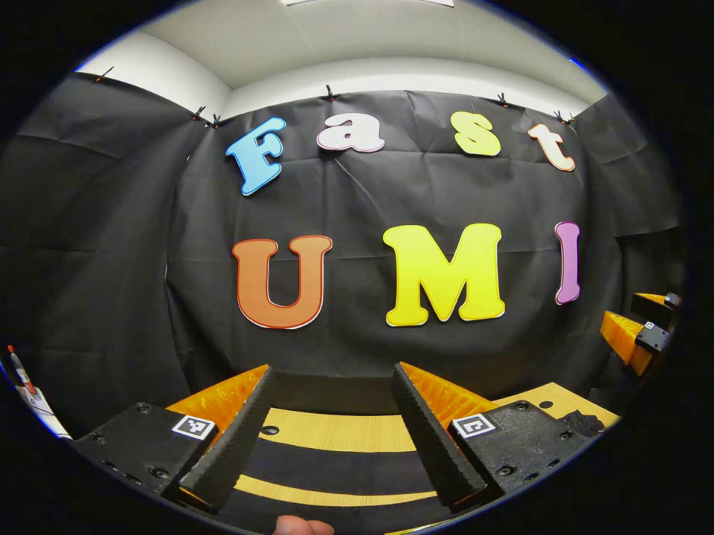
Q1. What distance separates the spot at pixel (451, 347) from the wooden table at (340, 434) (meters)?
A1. 0.375 m

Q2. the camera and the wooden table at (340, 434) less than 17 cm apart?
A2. no

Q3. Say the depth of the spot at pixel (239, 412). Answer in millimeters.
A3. 75 mm

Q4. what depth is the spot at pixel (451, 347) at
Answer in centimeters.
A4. 56.4 cm

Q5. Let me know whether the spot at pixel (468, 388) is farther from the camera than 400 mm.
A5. yes

